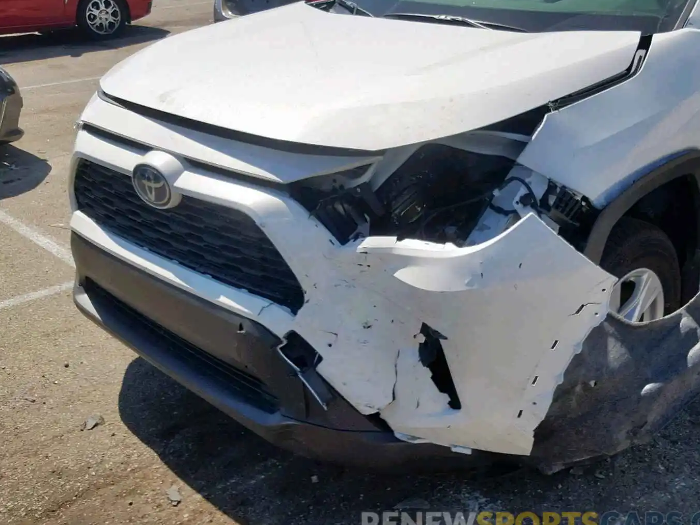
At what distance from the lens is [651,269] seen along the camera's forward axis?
109 inches

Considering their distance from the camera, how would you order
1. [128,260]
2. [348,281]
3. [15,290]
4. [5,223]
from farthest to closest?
1. [5,223]
2. [15,290]
3. [128,260]
4. [348,281]

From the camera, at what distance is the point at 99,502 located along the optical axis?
2.95m

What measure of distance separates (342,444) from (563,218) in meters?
0.91

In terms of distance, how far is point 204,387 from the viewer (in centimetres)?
271

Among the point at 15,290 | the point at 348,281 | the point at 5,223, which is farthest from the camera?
the point at 5,223

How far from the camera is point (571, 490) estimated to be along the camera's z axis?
2869 mm

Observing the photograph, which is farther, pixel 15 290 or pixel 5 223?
pixel 5 223

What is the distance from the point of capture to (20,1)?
10.7 metres

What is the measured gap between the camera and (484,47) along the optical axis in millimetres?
2826

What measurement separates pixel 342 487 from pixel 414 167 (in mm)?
1190

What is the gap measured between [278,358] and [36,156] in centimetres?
505

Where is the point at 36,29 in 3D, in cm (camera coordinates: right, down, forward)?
(-414, -308, 1112)

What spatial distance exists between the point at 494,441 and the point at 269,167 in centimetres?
101

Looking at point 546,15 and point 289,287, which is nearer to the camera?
point 289,287

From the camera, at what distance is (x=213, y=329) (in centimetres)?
252

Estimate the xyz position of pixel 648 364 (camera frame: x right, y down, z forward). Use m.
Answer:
(0.93, 0.32, 2.60)

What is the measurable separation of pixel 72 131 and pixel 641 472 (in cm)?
592

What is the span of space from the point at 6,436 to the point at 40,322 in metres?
0.93

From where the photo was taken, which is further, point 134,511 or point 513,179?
point 134,511

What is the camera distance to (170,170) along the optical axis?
2.52 meters

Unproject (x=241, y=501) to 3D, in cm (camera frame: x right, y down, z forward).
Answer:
(-37, 83, 291)

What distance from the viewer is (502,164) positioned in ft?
8.24
